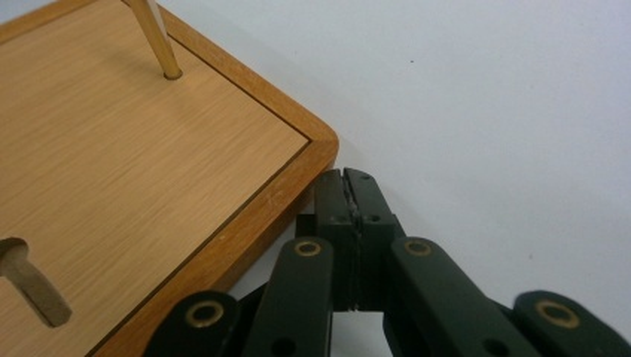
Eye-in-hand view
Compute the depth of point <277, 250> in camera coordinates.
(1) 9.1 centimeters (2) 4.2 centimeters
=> 1
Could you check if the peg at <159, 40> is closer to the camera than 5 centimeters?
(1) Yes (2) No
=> 2
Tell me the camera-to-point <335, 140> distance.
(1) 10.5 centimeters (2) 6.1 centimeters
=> 1
